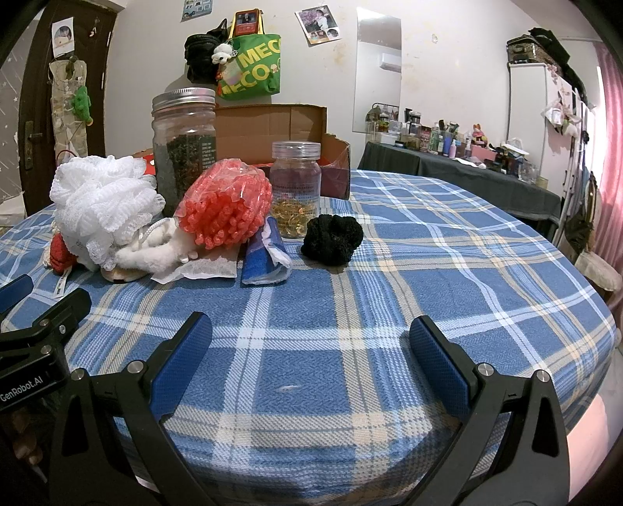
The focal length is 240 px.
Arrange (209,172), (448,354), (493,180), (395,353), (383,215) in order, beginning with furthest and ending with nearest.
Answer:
(493,180), (383,215), (209,172), (395,353), (448,354)

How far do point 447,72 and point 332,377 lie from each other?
1.861 metres

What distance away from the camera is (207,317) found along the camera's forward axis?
10.0cm

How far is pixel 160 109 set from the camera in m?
0.137

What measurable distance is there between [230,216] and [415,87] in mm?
1620

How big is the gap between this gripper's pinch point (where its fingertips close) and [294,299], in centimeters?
1.3

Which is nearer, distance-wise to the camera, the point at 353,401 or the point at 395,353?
the point at 353,401

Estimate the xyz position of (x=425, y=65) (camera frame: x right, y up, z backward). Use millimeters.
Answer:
(758, 1193, -1096)

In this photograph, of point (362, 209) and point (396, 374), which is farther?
point (362, 209)

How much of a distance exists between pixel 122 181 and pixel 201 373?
0.134 m

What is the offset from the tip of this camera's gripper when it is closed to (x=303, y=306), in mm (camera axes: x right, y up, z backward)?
(-5, 5, 2)

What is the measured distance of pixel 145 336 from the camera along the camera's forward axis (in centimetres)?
9.6

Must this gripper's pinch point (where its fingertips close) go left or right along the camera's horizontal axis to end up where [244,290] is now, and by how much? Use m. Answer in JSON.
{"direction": "left", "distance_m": 0.039}

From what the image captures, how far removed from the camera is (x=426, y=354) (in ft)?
0.282

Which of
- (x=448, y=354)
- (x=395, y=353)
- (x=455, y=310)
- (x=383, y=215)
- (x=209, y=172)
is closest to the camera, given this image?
(x=448, y=354)

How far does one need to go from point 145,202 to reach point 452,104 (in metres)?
1.816

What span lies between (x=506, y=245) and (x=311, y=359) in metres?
0.240

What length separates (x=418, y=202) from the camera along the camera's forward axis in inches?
12.37

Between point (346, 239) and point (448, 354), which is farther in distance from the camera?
point (346, 239)

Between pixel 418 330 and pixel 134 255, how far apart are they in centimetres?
16.8

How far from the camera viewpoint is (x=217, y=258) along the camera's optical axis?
0.485 feet

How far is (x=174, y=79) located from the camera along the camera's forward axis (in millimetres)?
1049

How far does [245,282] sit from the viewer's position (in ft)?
0.454

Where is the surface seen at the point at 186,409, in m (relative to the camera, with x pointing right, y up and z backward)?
(-0.046, -0.060, -0.066)

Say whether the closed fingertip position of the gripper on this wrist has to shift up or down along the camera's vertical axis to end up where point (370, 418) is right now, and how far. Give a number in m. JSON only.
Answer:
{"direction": "down", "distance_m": 0.025}

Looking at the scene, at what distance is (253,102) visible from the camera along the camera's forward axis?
119.3cm

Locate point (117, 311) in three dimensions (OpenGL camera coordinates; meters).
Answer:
(-0.114, -0.038, -0.106)
